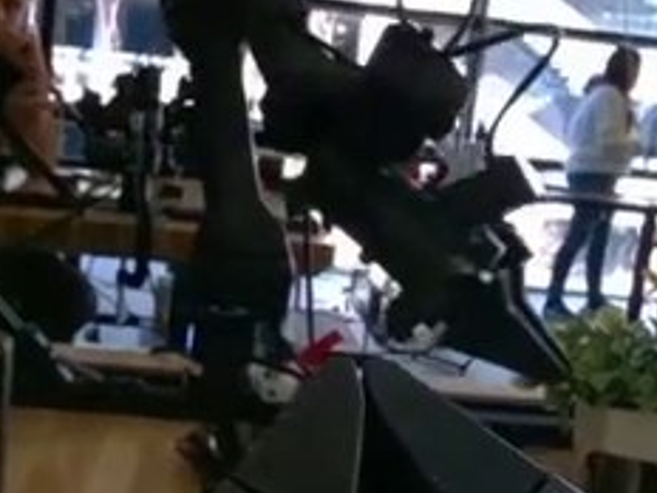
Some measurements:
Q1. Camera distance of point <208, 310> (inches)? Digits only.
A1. 30.0

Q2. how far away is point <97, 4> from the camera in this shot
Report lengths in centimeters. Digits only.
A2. 438.3

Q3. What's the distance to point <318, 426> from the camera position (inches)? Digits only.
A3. 3.4

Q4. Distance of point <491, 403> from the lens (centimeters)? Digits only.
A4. 83.8

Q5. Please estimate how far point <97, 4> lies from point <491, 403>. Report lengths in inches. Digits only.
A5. 156.7

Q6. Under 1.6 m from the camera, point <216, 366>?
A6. Yes

